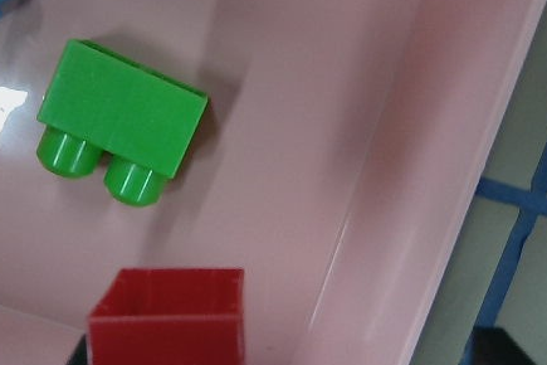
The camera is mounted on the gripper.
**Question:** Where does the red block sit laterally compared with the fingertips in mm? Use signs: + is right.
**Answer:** -28

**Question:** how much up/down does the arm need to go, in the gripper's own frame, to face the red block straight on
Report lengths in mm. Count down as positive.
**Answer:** -22

